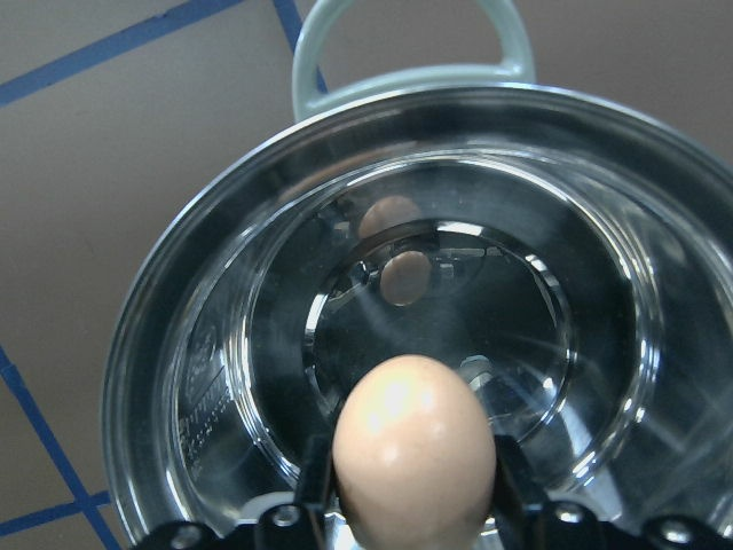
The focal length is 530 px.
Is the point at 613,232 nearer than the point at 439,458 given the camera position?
No

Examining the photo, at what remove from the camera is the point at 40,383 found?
0.319m

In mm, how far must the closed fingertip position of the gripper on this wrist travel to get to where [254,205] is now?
93

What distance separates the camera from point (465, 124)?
15.4 cm

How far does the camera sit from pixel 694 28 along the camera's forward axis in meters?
0.258

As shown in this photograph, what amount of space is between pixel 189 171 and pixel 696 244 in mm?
237

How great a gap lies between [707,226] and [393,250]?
0.130m

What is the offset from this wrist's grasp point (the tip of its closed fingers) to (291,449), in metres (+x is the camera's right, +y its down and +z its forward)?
(-0.052, 0.029, 0.104)

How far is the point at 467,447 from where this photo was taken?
5.29 inches

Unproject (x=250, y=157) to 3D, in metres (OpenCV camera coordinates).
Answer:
(-0.035, -0.033, 0.152)

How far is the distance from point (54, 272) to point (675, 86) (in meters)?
0.348

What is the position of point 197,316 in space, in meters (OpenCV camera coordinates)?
(-0.061, 0.015, 0.186)

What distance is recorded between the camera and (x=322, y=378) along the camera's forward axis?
271mm

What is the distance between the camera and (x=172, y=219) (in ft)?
0.955

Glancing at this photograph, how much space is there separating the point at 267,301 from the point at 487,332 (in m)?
0.109

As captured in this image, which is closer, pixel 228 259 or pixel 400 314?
pixel 228 259

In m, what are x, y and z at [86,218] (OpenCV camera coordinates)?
(-0.158, -0.031, 0.293)

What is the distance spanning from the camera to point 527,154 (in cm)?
16.3

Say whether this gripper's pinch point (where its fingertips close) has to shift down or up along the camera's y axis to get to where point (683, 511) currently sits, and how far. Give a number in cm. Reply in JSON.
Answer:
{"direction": "down", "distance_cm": 3.7}

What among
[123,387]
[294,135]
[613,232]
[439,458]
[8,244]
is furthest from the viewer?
[8,244]

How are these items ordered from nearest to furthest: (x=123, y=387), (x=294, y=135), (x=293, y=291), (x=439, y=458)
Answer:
(x=439, y=458)
(x=294, y=135)
(x=123, y=387)
(x=293, y=291)

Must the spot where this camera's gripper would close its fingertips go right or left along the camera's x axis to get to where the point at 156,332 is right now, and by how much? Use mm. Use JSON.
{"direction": "left", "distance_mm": 82}

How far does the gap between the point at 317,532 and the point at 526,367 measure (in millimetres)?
181

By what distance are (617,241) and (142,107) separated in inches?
9.49

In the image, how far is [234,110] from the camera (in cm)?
27.6

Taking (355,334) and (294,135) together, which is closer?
(294,135)

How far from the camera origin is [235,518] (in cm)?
22.0
